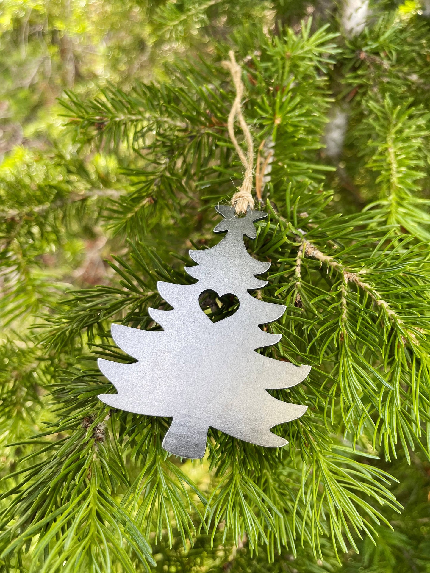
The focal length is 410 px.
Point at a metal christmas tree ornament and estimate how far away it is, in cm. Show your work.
Position in the image: (208, 353)
Edges: (186, 456), (249, 209)
Span in pixels = sqrt((249 - 186)^2 + (456 - 209)^2) = 255 px
Real span ≈ 9.8 cm
Depth = focal length * real span / span in pixels = 410 * 9.8 / 255 = 15.8 cm
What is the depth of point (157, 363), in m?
0.16
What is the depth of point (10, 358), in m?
0.23
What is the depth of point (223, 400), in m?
0.16
